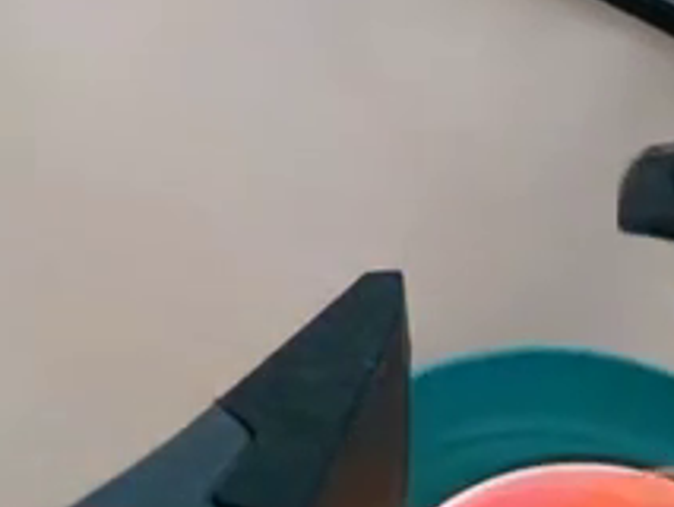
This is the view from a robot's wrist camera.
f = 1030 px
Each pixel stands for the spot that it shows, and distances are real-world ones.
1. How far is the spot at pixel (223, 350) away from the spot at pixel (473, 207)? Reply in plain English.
14.0 cm or so.
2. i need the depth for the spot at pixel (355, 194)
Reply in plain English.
It's roughly 43.6 cm from the lens.
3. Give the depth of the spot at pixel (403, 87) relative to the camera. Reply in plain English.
Estimated at 49.2 cm.
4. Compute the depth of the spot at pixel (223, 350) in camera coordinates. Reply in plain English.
37.0 cm.
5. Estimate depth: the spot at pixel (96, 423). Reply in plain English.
Roughly 33.9 cm.
